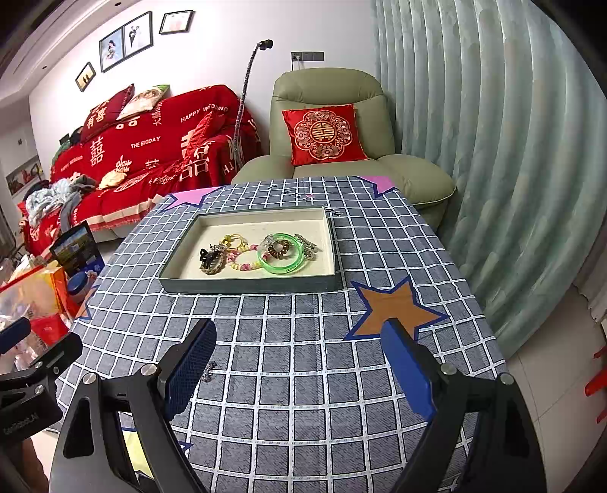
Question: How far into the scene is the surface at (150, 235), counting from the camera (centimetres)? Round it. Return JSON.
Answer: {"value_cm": 52}

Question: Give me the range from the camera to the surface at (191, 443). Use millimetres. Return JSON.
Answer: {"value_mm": 184}

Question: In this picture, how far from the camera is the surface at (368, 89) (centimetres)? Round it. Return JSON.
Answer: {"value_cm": 116}

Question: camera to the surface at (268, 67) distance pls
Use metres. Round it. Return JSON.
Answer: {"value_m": 1.37}

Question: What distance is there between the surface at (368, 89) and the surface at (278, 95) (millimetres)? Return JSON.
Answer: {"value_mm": 580}

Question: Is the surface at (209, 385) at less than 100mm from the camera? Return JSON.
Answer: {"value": false}

